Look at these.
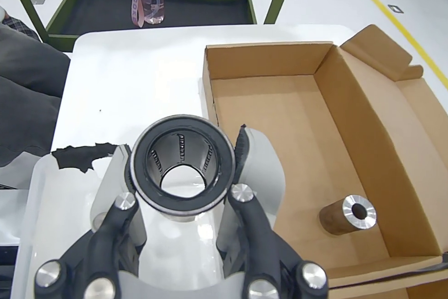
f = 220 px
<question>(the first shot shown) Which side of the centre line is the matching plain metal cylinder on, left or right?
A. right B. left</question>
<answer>A. right</answer>
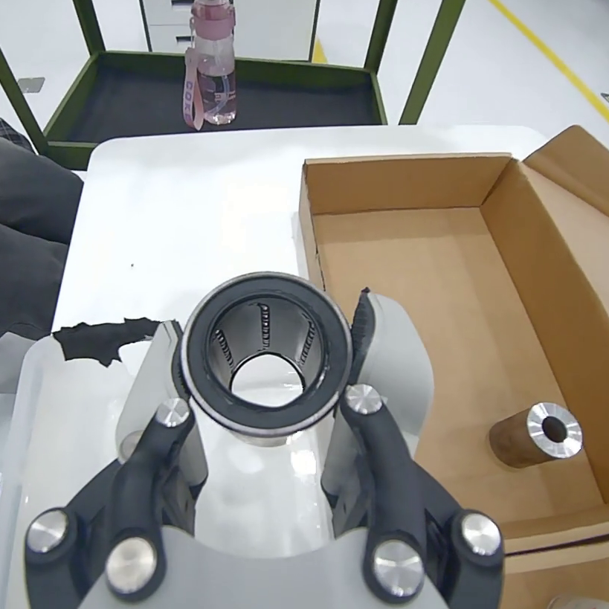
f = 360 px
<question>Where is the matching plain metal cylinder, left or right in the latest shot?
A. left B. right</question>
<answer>B. right</answer>
